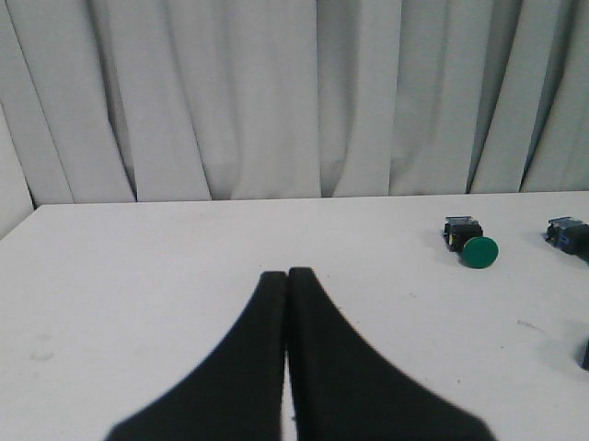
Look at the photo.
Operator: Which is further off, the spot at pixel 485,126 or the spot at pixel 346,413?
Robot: The spot at pixel 485,126 is the farther one.
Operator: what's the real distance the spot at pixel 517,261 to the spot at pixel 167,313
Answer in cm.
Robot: I get 39 cm.
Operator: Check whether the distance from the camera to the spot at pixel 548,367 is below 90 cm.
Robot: yes
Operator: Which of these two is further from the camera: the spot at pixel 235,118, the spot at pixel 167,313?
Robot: The spot at pixel 235,118 is further.
